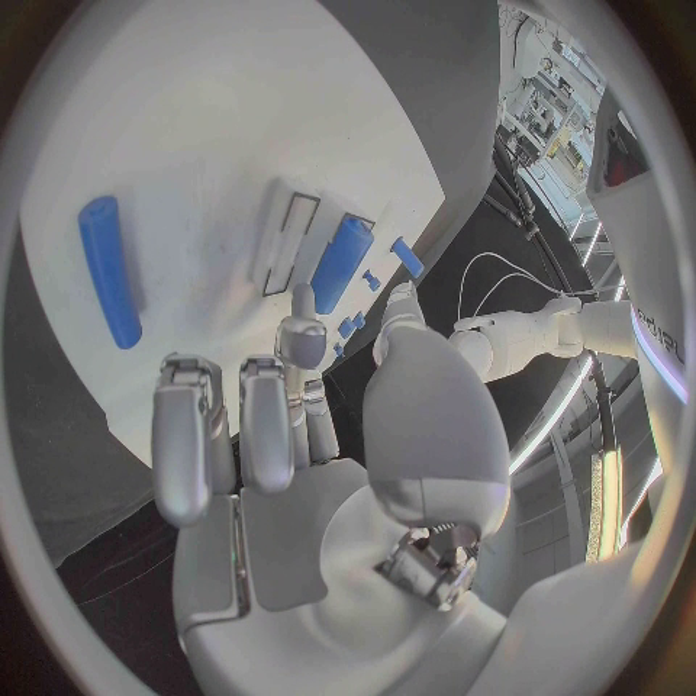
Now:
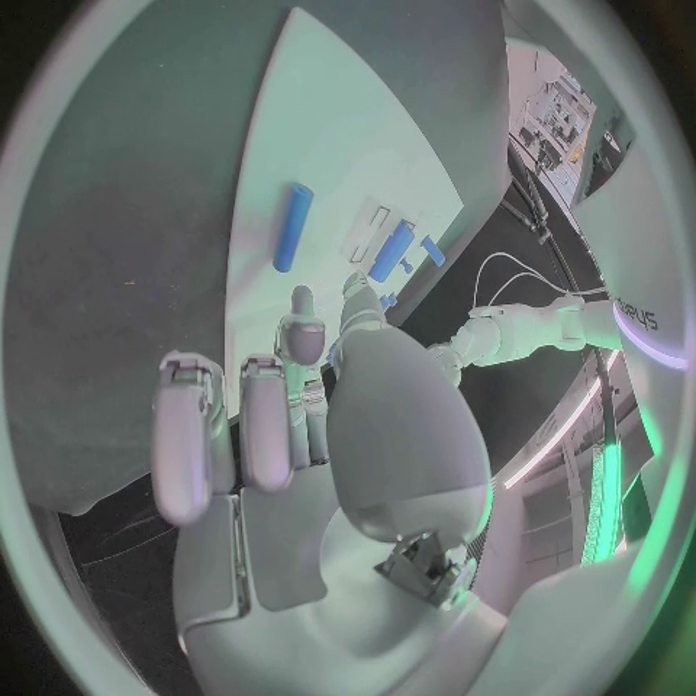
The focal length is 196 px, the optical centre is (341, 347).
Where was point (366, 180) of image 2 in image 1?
[260, 149]
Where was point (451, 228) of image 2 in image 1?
[430, 228]
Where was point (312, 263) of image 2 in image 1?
[197, 308]
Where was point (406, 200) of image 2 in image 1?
[359, 186]
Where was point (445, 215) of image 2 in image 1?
[423, 210]
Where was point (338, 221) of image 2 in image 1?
[220, 233]
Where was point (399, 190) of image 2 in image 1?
[341, 167]
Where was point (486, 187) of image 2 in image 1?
[470, 178]
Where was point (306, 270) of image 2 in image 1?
[191, 320]
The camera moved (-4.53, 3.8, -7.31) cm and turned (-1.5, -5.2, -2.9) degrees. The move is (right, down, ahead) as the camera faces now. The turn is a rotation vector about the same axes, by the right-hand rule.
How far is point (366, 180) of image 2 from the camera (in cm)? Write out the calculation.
Same point in image 1: (260, 149)
Lens distortion: too large to triangulate
Estimated depth ≈ 13.7 cm
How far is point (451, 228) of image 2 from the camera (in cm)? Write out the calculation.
Same point in image 1: (430, 228)
Lens distortion: too large to triangulate
Estimated depth ≈ 34.9 cm
